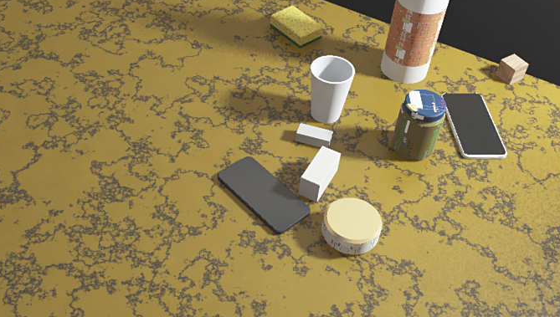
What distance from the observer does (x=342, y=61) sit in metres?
1.13

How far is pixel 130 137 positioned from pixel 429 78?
57.2 centimetres

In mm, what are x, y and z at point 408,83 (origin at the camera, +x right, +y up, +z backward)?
(241, 141, -1252)

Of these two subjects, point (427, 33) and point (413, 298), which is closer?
point (413, 298)

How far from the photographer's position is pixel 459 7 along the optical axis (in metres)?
1.54

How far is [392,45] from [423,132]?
0.741ft

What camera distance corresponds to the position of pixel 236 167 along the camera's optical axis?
3.481 feet

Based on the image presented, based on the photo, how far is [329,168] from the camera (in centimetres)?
103.1

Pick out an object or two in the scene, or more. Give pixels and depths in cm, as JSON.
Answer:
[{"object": "sponge", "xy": [296, 27], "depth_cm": 130.1}, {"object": "jar", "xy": [418, 124], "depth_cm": 105.3}, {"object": "can", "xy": [351, 226], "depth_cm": 96.5}, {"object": "phone", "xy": [264, 195], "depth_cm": 102.6}]

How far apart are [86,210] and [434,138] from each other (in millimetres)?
557

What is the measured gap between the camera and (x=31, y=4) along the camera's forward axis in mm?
1337

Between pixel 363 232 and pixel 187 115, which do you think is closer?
pixel 363 232

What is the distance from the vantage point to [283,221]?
39.17 inches

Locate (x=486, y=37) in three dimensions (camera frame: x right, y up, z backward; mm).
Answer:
(478, 281, -1551)

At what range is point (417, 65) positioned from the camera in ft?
4.01

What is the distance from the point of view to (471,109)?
120.2 centimetres

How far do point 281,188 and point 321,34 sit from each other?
0.41 m

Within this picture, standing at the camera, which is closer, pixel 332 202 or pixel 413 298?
pixel 413 298
